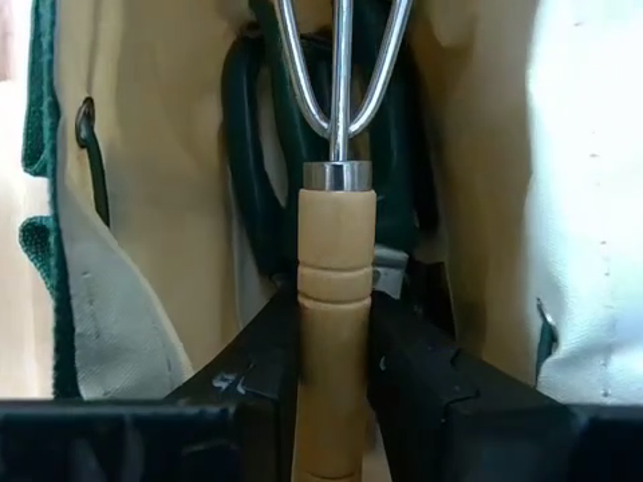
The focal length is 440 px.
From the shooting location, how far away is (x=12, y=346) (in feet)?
0.638

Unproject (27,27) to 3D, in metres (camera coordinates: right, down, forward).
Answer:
(-0.150, -0.109, 0.210)

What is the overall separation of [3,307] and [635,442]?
240 millimetres

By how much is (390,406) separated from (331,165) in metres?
0.049

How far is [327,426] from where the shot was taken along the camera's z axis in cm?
9.3

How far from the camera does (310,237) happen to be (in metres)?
0.092

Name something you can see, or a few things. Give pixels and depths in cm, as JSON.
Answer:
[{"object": "small hand rake", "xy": [336, 201], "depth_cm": 9.0}]

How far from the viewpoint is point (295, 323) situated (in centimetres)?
8.7

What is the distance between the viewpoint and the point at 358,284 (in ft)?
0.303

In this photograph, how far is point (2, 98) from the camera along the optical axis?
0.207 meters

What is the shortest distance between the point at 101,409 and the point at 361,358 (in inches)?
2.60

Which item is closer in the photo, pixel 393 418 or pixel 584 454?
pixel 584 454

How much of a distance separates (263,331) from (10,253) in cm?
18.3

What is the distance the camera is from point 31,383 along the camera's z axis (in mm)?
193

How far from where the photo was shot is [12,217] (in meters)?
0.201

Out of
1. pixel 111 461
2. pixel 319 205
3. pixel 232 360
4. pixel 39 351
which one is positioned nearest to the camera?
pixel 111 461

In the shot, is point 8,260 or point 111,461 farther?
point 8,260

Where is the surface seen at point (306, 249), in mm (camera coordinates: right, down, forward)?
(-4, 2, 93)
